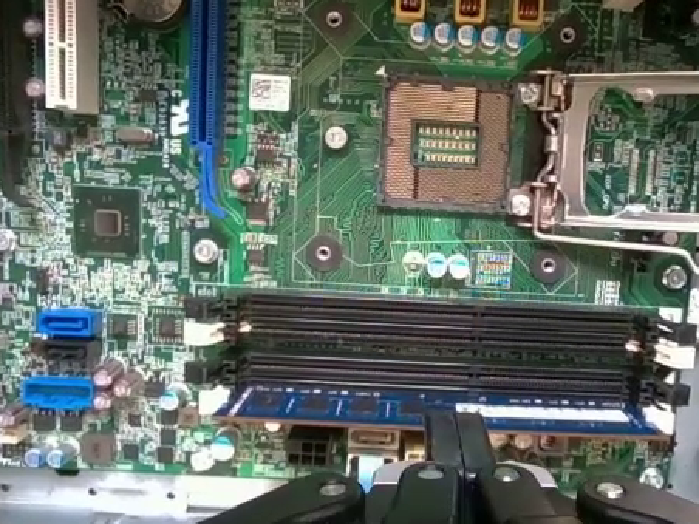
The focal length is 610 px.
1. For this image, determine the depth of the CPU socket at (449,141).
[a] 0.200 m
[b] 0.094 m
a
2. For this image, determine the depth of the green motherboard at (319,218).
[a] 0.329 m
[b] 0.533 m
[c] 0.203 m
c
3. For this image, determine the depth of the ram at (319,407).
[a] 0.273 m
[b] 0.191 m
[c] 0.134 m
b
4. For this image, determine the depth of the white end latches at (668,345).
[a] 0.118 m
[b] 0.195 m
b
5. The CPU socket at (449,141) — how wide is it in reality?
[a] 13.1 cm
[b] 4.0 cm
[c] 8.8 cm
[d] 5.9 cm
b
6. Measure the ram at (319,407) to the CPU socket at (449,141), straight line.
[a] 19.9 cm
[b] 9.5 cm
b
